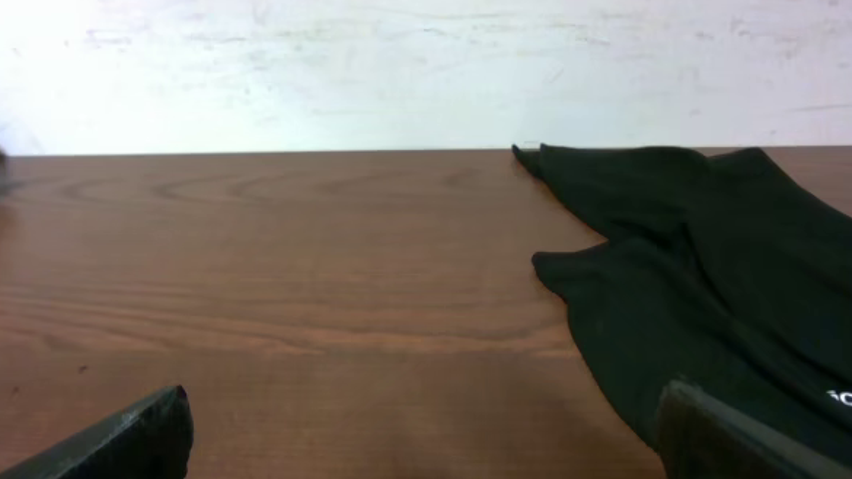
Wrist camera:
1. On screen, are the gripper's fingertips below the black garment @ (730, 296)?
yes
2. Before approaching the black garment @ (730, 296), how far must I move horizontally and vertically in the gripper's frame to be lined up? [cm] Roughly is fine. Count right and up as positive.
[21, -9]
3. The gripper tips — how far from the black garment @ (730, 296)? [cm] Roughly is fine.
32
